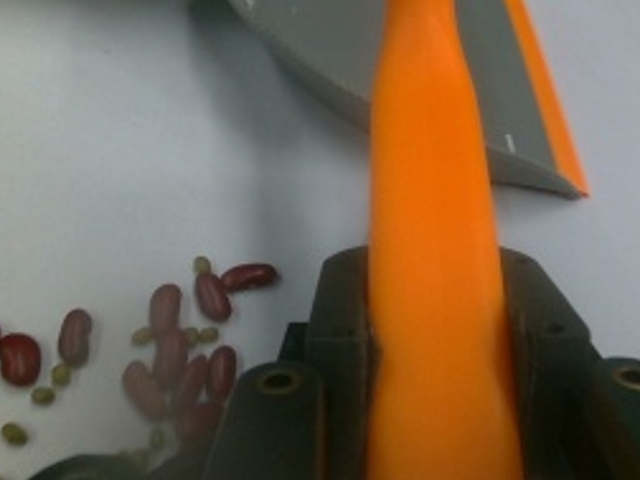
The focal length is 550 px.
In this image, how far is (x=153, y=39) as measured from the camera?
0.713 feet

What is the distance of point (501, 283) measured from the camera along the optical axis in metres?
0.086

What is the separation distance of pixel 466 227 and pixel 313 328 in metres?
0.029

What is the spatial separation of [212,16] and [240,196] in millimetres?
89

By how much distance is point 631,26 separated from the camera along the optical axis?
0.928 ft

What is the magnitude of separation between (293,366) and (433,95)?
5.3 centimetres

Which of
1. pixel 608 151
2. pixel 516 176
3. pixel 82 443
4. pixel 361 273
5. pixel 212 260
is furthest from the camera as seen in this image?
pixel 608 151

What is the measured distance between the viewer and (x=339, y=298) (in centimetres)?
8.8

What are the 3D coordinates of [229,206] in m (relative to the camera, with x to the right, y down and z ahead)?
(-0.028, -0.010, 0.182)

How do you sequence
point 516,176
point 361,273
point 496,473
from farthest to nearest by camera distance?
point 516,176 > point 361,273 > point 496,473

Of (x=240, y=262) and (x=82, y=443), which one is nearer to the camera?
(x=82, y=443)

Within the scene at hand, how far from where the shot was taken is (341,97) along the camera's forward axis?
0.617ft

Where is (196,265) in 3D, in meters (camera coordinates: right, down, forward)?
(-0.036, 0.008, 0.169)

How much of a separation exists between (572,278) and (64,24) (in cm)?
20.6

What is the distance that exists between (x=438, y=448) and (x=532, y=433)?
0.014 metres

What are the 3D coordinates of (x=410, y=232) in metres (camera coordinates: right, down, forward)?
(0.015, -0.001, 0.087)

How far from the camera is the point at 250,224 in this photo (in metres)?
0.180

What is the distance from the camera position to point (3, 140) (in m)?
0.182

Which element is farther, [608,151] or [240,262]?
[608,151]

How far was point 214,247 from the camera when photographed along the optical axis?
0.568ft

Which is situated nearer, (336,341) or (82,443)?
(336,341)

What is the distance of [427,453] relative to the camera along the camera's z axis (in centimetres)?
7.2
